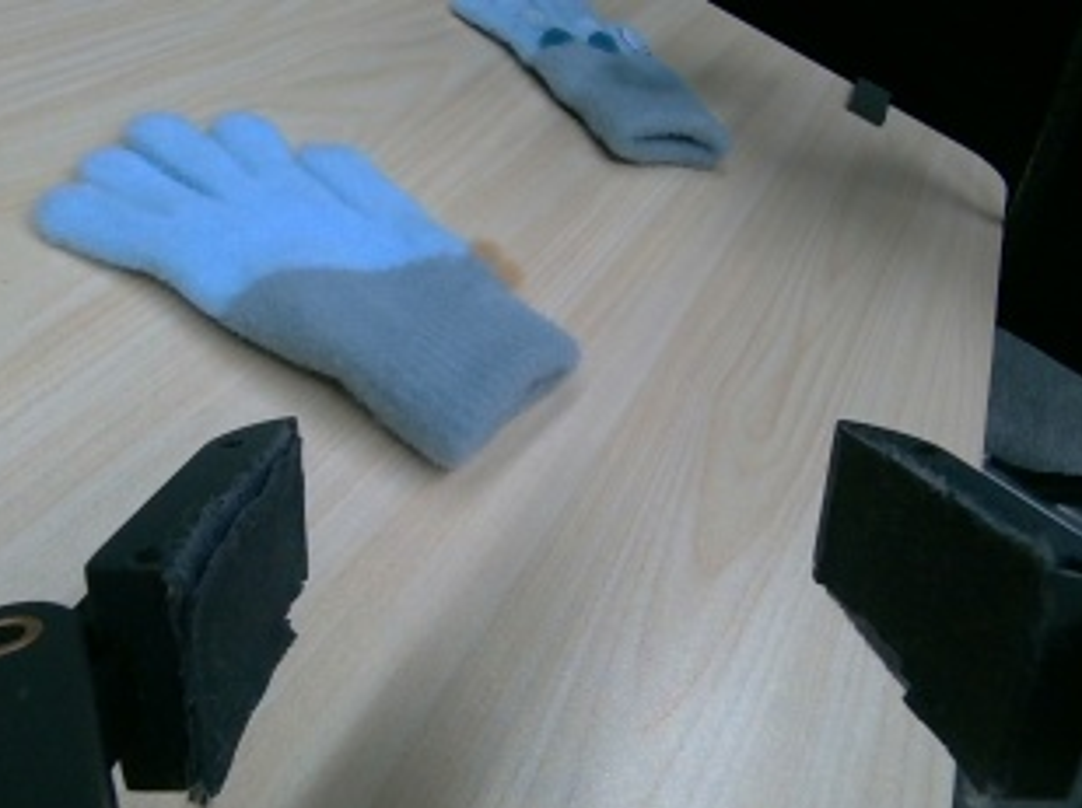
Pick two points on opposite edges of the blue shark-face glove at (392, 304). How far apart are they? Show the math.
Physical size ~ 13.1 cm
Endpoints: (119, 147), (544, 392)
Size in pixels = sqrt((544 - 119)**2 + (392 - 147)**2) = 491 px
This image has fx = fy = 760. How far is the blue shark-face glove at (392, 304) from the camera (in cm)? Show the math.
Depth = focal length * physical size / size in pixels = 760 * 13.1 / 491 = 20.3 cm
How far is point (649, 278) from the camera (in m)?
0.247
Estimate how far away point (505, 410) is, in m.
0.178
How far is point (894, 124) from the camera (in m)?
0.397
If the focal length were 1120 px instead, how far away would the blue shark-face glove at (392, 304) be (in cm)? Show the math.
Depth = focal length * physical size / size in pixels = 1120 * 13.1 / 491 = 29.9 cm
